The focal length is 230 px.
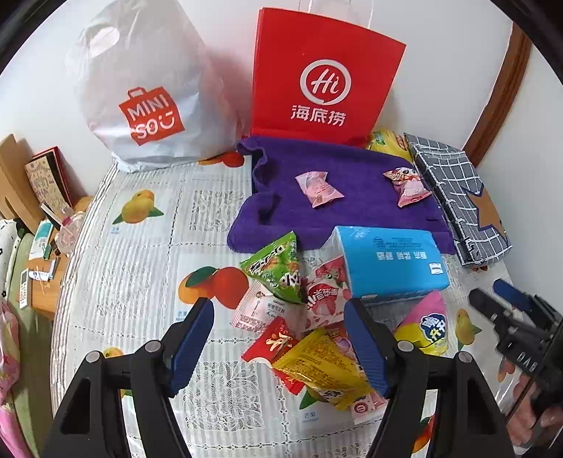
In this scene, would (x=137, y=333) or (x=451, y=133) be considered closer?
(x=137, y=333)

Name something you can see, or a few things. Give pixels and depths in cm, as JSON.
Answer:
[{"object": "red paper bag", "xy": [319, 80], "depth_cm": 30.1}, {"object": "desk", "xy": [143, 282], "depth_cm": 22.9}, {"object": "purple towel", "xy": [341, 201], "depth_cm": 35.1}, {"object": "blue tissue pack", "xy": [392, 260], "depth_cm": 22.6}, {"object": "white plastic bag", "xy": [143, 99], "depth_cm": 23.6}, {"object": "folded checked cloth", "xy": [462, 197], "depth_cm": 40.8}]

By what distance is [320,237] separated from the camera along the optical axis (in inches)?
10.71

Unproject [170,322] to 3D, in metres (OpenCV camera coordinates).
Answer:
(-0.121, 0.100, 0.207)

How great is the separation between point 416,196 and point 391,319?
22.6cm

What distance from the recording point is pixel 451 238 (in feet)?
1.022

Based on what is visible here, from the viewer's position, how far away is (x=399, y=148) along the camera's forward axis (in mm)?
441

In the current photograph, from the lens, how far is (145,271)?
238 millimetres

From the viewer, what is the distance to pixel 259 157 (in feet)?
1.089

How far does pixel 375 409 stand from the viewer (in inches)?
6.00

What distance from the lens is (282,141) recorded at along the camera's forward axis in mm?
382

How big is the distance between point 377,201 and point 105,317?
0.443 m

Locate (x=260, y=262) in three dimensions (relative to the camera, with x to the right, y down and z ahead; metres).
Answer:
(-0.023, 0.035, 0.236)

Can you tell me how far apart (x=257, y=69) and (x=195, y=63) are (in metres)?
0.098

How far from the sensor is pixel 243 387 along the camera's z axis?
0.179 meters

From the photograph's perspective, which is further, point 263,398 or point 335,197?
point 335,197

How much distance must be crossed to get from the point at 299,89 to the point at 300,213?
0.676ft

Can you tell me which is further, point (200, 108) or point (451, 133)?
point (451, 133)
